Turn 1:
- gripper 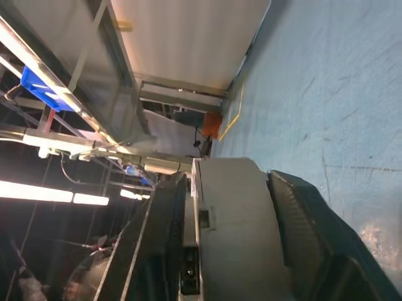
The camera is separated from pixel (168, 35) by 799 mm.
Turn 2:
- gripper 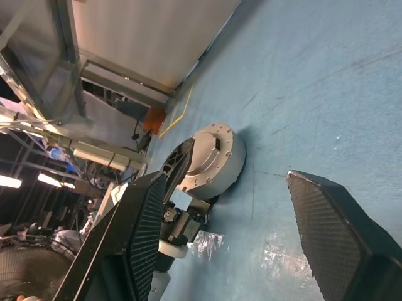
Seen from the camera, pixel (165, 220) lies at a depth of 269 mm.
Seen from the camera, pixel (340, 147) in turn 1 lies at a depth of 218 mm.
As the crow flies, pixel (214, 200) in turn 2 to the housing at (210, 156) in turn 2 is 71 mm.
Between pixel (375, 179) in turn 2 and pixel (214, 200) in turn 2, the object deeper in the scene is pixel (214, 200) in turn 2.
